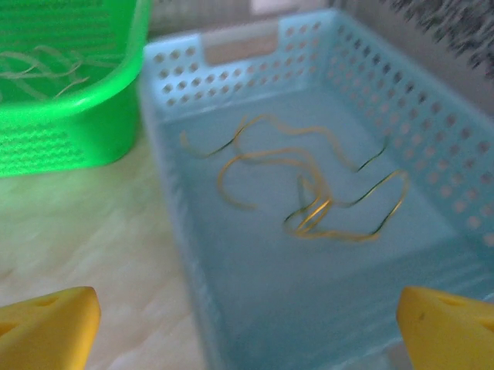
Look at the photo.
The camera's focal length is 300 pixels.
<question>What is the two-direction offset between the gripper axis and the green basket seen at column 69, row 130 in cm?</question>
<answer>13.7 cm to the left / 1.1 cm up.</answer>
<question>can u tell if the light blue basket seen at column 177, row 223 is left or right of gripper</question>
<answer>Left.</answer>
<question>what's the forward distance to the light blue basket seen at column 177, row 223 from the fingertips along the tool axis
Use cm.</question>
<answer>6.0 cm.</answer>
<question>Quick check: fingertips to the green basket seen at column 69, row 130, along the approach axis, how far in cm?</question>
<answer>16.1 cm.</answer>
